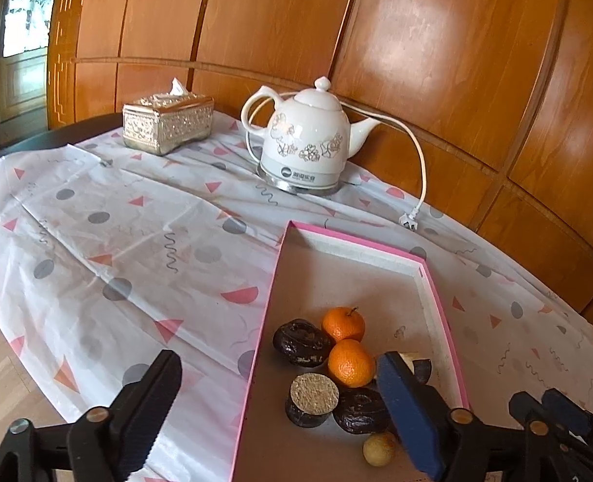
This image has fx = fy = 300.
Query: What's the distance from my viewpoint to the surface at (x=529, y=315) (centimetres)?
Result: 39.7 cm
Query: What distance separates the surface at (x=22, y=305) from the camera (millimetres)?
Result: 200 mm
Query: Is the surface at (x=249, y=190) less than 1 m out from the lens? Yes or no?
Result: yes
